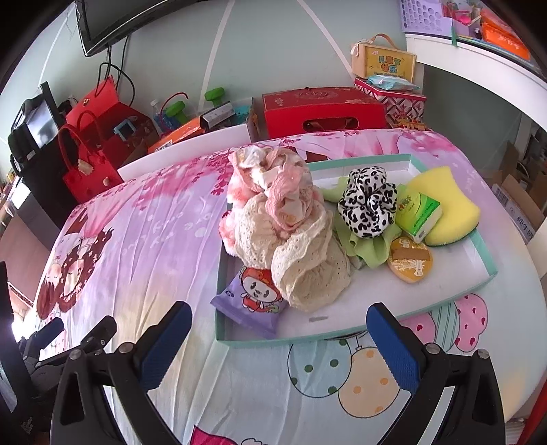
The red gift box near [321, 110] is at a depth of 0.454 m.
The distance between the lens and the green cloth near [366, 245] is 0.178 m.
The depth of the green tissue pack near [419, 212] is 0.175 m.
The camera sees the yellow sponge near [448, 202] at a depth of 0.173 m.
